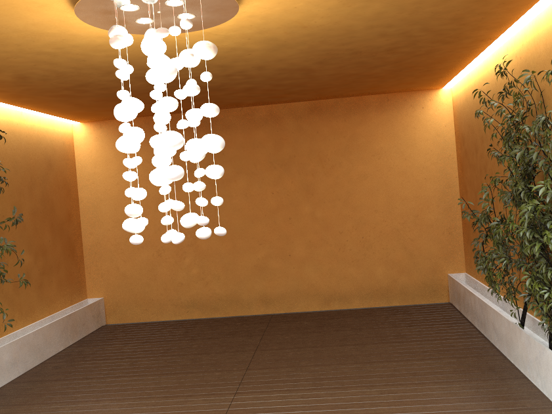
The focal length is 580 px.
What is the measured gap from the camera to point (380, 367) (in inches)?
218

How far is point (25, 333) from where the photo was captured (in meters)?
6.90

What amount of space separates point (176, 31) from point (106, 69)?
198cm

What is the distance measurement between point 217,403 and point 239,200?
3.89 metres

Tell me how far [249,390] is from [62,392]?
185 centimetres

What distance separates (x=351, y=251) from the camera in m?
8.28

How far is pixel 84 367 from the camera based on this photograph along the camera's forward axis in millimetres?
6420

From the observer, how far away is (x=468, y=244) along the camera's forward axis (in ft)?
25.7

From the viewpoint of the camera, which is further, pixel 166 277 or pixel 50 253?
pixel 166 277

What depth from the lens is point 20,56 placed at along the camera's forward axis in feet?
15.3

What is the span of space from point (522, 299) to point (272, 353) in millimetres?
2615

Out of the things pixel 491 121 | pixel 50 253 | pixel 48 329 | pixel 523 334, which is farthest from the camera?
pixel 50 253

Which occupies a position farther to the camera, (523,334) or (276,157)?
(276,157)

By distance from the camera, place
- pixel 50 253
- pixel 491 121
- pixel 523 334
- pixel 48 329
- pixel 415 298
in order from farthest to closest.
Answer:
pixel 415 298, pixel 50 253, pixel 48 329, pixel 491 121, pixel 523 334

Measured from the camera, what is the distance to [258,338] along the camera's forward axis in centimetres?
703

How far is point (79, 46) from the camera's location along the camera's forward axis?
454 cm

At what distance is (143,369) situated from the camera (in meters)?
6.15

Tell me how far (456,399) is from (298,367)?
1668 mm

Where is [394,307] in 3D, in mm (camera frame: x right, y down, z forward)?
(1653, 1396, 8091)

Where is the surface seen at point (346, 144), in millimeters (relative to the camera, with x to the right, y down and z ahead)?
(998, -895, 8236)

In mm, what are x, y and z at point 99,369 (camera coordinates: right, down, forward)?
(-1883, 1736, 6267)

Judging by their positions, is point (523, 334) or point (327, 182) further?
point (327, 182)

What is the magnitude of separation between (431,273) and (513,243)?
3.30m
